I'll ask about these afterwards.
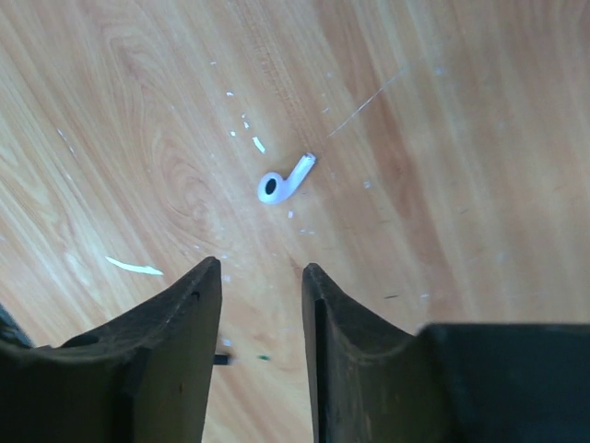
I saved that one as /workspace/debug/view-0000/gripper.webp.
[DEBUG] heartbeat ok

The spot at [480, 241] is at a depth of 19.5 centimetres.
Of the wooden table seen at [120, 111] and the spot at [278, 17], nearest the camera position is the spot at [278, 17].
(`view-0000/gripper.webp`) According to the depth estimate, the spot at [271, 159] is 19.0 centimetres from the camera.
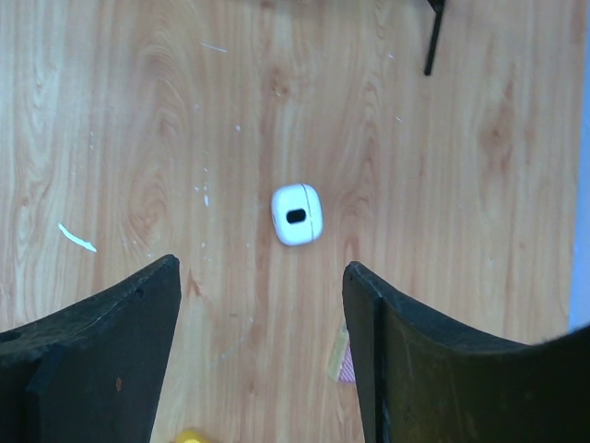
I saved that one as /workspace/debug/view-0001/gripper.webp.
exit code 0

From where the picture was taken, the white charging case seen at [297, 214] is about 35.1 centimetres away.
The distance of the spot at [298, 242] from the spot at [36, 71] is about 24.7 centimetres.
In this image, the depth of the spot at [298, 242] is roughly 35.7 centimetres.
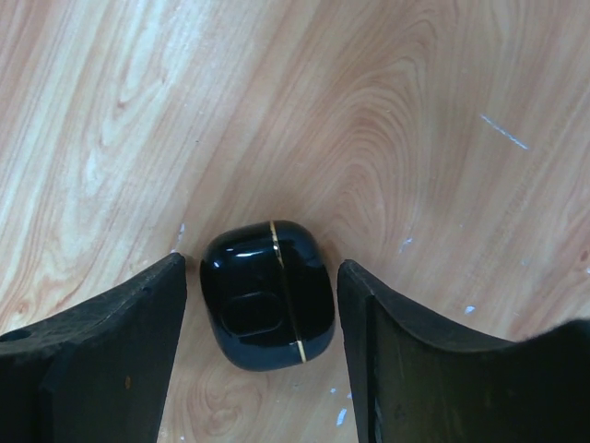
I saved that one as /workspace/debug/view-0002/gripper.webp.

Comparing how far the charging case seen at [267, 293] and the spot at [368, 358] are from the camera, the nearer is the spot at [368, 358].
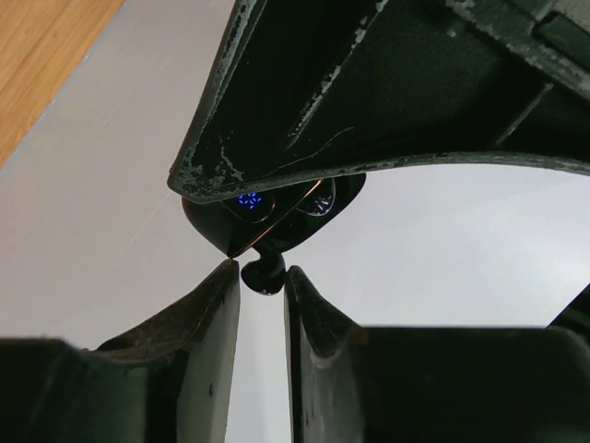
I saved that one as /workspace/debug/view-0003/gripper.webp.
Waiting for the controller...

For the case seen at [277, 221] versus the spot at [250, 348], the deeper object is the spot at [250, 348].
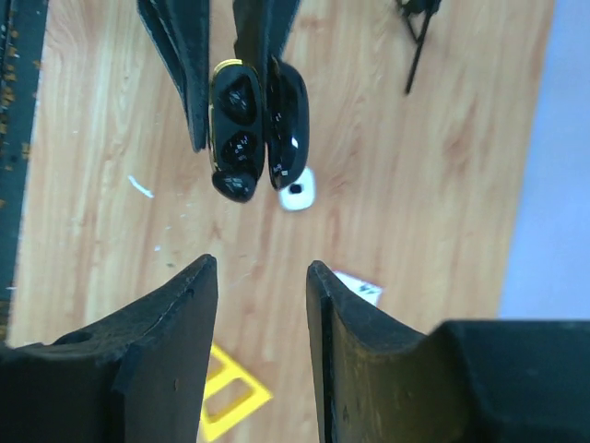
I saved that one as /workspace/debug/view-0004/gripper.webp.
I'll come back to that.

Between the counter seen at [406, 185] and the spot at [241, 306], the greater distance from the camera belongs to the counter seen at [406, 185].
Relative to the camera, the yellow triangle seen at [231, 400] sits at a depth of 50.3 centimetres.
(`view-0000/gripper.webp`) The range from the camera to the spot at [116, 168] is 20.2 centimetres.
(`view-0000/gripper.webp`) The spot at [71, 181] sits 20.8 centimetres from the camera.
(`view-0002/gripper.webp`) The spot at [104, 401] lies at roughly 7.8 centimetres from the camera.
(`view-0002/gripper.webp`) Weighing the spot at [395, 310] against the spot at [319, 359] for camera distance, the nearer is the spot at [395, 310].
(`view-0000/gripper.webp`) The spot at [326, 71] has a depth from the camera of 17.0 centimetres.
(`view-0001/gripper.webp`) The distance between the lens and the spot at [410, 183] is 43.0 centimetres.
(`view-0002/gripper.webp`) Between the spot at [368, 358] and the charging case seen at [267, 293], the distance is 4.7 centimetres.
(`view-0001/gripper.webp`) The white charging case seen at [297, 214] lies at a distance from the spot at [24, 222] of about 21.5 centimetres.
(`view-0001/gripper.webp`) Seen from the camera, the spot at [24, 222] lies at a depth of 28.5 centimetres.
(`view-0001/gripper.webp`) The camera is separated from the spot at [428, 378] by 6.6 centimetres.
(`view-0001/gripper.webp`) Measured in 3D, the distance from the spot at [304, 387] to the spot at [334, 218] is 16.8 centimetres.
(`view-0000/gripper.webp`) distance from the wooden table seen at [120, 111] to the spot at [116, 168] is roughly 3.0 centimetres
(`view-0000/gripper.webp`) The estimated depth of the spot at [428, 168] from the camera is 18.3 centimetres.
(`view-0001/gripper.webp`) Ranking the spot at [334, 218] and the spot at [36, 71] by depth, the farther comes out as the spot at [334, 218].
